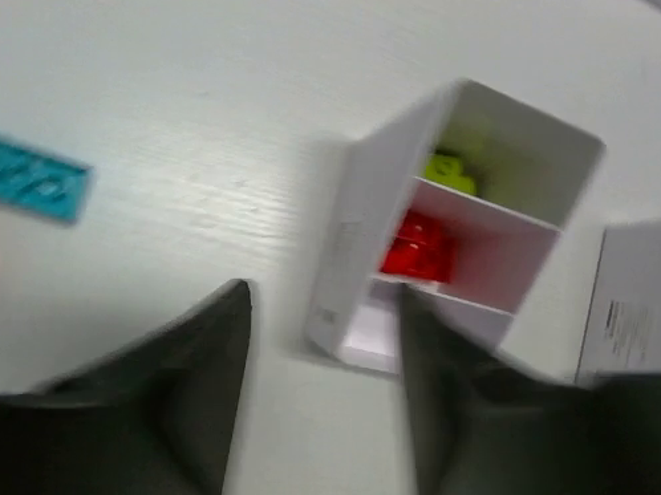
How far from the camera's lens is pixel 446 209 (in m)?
0.287

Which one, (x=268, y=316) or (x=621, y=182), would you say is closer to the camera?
(x=268, y=316)

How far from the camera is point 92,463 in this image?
2.22 inches

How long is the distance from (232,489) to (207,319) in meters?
0.263

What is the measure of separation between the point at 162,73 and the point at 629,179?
1.276ft

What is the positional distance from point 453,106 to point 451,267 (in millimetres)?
131

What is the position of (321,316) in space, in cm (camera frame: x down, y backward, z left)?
(4.1, -31.7, 0.5)

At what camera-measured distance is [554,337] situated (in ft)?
1.362

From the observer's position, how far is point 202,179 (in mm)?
328

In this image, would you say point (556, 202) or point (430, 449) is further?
point (556, 202)

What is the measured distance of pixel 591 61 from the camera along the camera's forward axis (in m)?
0.432

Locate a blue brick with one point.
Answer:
(17, 174)

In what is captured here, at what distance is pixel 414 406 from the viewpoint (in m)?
0.105

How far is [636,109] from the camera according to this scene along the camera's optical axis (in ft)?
1.471

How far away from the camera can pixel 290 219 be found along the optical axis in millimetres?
346

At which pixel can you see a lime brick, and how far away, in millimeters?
(454,167), 329 millimeters

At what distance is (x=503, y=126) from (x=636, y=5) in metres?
0.296

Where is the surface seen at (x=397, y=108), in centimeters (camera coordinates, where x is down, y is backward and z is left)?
(-10.1, -37.2, -4.8)

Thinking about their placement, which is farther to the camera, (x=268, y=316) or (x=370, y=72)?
(x=370, y=72)
